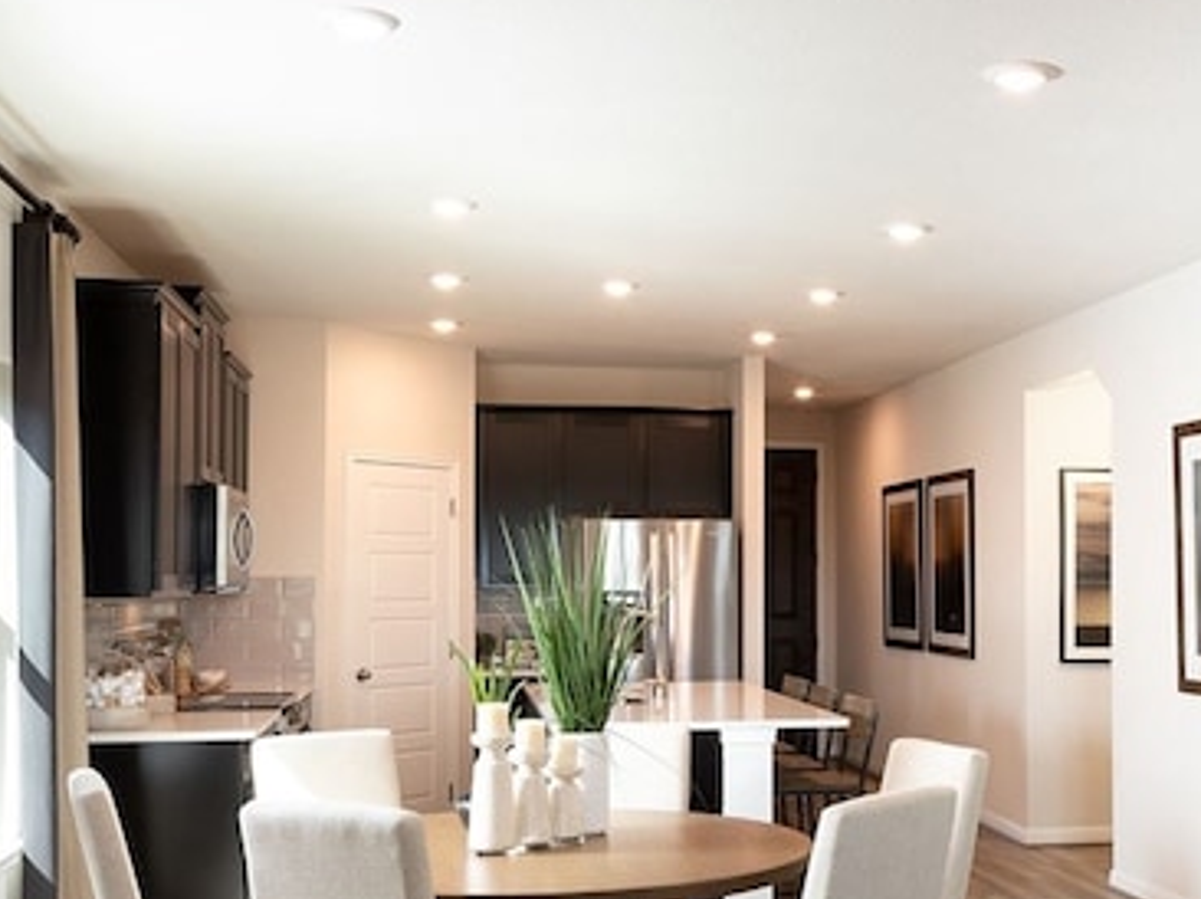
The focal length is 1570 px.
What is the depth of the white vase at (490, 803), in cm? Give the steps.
Edges: (490, 739), (490, 855)
True size ≈ 26.2 cm
Apparent size = 855 - 739 = 116 px
Depth = focal length · true size / apparent size = 1570 · 26.2 / 116 = 354.6 cm
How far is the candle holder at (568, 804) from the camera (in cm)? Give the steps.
Edges: (569, 765), (572, 844)
True size ≈ 18.4 cm
Apparent size = √((572 - 569)² + (844 - 765)²) = 79 px
Depth = focal length · true size / apparent size = 1570 · 18.4 / 79 = 365.7 cm
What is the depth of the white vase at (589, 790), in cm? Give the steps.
Edges: (588, 731), (601, 836)
True size ≈ 25.3 cm
Apparent size = √((601 - 588)² + (836 - 731)²) = 106 px
Depth = focal length · true size / apparent size = 1570 · 25.3 / 106 = 374.7 cm
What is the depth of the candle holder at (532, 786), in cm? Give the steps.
Edges: (531, 723), (534, 848)
True size ≈ 28.8 cm
Apparent size = √((534 - 531)² + (848 - 723)²) = 125 px
Depth = focal length · true size / apparent size = 1570 · 28.8 / 125 = 361.7 cm
